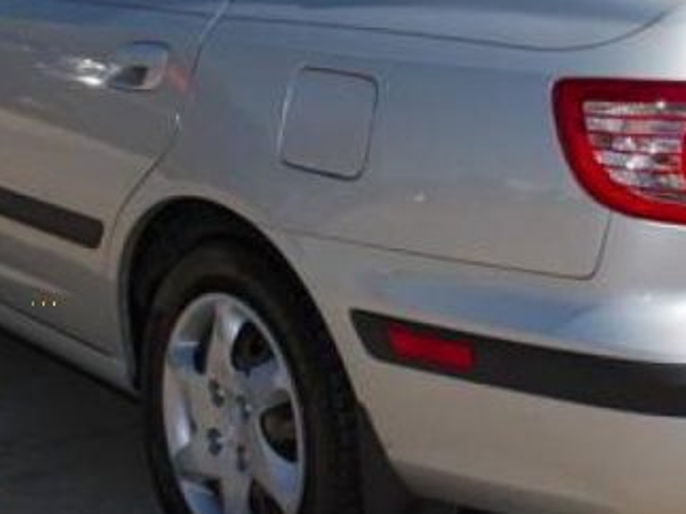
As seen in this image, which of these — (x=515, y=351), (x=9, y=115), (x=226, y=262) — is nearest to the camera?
(x=515, y=351)

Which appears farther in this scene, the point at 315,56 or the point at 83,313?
the point at 83,313

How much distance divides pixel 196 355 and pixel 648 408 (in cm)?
119

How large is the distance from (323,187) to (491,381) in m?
0.48

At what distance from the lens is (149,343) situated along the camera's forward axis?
3.65 m

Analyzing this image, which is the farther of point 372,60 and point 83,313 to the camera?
point 83,313

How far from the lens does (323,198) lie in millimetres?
3071

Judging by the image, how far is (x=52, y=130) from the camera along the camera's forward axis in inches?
150

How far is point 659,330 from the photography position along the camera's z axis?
266 cm

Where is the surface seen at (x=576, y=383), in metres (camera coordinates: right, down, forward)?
(0.36, 0.20, 2.73)

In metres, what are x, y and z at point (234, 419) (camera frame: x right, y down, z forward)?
(-0.21, 0.32, 3.50)

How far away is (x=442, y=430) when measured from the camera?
2960 millimetres

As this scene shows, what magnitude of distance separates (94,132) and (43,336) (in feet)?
2.10

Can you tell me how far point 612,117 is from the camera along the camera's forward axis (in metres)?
2.69

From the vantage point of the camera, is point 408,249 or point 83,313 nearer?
point 408,249

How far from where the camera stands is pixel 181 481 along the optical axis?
144 inches

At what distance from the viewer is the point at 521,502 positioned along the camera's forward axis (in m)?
2.93

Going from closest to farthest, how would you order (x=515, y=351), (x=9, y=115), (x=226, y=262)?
1. (x=515, y=351)
2. (x=226, y=262)
3. (x=9, y=115)

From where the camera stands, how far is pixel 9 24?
3.98 metres

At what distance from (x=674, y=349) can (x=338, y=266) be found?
66 cm

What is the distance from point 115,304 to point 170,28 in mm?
626

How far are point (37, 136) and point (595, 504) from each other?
1.64 m

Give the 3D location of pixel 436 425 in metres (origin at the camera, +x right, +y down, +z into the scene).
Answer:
(0.16, 0.28, 2.97)
